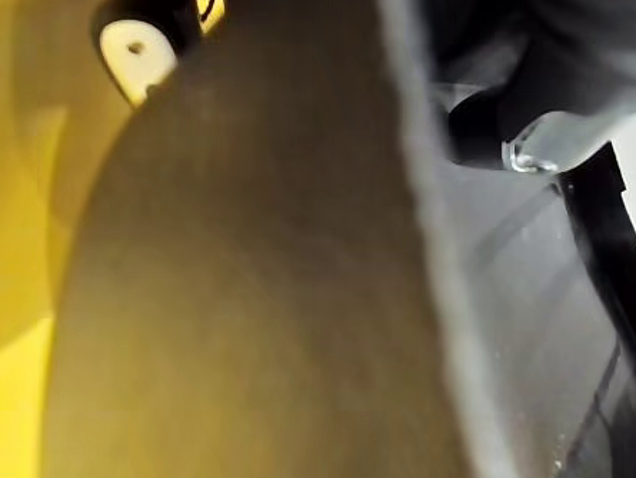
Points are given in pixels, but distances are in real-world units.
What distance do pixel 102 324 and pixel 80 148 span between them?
0.254 feet

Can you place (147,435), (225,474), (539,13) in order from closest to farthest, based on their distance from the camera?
1. (539,13)
2. (225,474)
3. (147,435)

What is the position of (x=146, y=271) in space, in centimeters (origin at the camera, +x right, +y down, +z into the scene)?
(-4.2, 0.8, 10.6)

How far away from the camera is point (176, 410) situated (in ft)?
0.321

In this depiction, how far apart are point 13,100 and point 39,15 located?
0.109 ft

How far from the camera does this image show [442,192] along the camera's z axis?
0.086 metres

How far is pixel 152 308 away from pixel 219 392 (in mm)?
30

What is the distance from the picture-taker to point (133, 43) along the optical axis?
0.091 meters

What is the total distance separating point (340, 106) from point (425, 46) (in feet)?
0.067

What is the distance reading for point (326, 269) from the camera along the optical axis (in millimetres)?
43

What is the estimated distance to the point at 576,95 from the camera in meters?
0.073

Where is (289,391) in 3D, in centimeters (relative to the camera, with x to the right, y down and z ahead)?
(-0.3, 1.6, 4.7)

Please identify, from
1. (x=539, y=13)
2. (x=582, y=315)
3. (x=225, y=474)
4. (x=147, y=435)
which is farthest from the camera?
(x=582, y=315)

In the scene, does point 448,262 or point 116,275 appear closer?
point 448,262

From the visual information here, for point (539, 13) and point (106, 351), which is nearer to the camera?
point (539, 13)

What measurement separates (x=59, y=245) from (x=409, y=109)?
0.154m

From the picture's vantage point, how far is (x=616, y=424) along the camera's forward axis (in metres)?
0.138

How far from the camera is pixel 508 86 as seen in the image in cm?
8.3

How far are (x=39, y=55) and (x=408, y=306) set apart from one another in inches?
7.10

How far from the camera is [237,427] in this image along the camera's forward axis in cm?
8.3

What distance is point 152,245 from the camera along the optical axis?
0.105 metres

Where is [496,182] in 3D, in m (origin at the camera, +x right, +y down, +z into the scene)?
(0.047, -0.015, 0.110)

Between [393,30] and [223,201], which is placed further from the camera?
[223,201]
